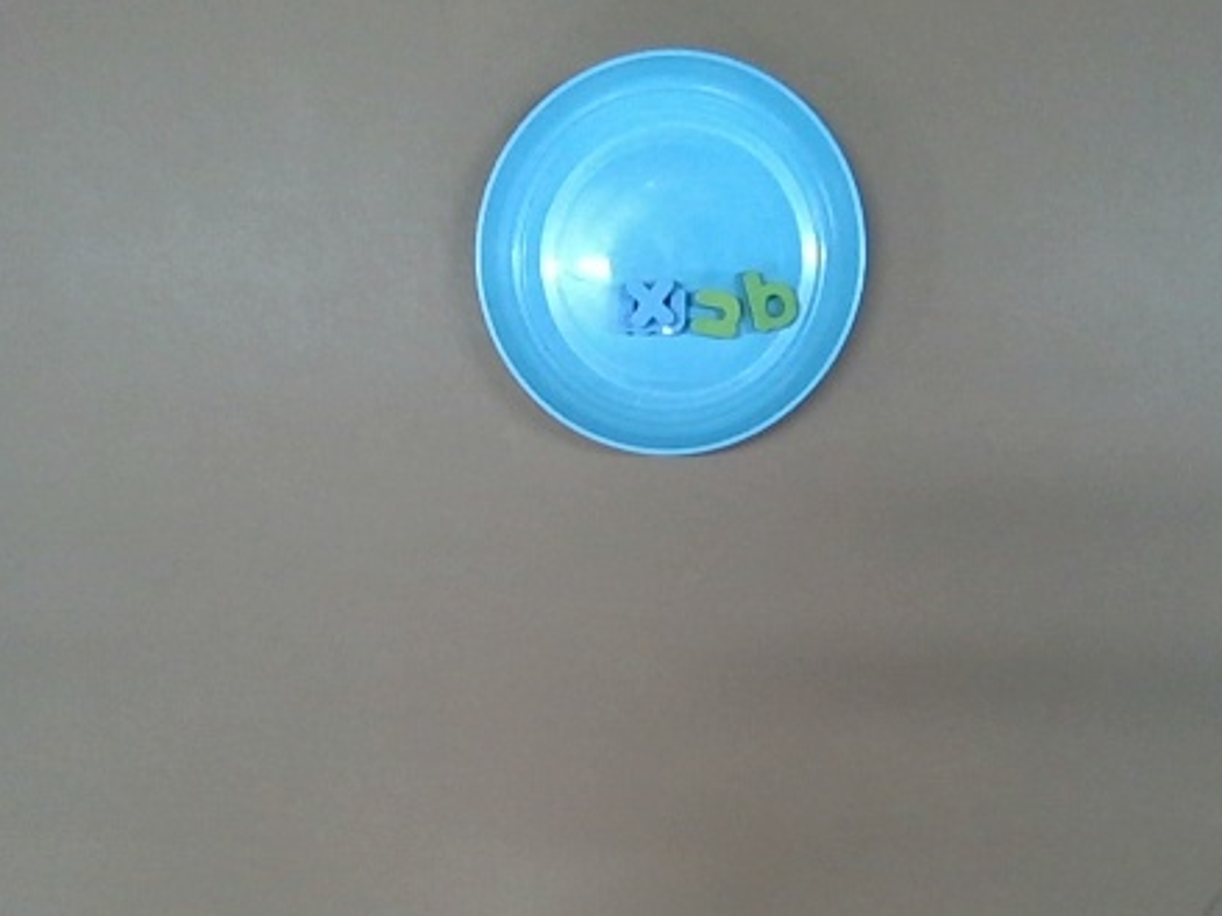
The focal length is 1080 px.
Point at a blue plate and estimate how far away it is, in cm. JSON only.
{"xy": [669, 229], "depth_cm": 56.5}
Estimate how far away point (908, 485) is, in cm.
59.5
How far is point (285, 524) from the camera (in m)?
0.614
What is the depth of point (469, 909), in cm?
66.2
